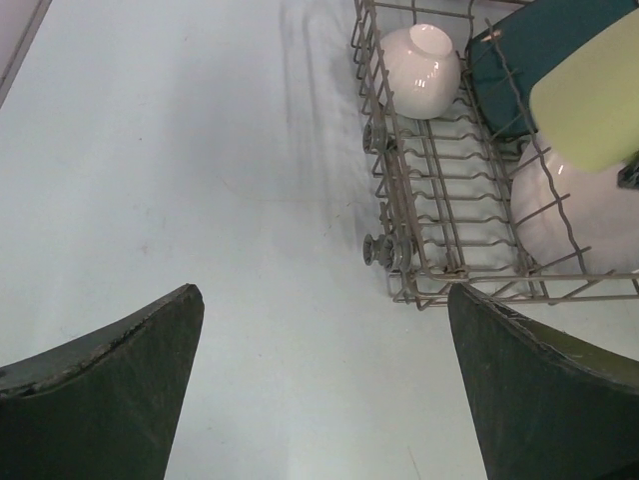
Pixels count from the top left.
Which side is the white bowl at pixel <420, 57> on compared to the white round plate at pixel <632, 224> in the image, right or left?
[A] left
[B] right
A
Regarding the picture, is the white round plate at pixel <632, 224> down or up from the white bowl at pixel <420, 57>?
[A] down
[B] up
A
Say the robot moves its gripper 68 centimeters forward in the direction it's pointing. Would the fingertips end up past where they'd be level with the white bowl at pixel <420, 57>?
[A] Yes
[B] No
A
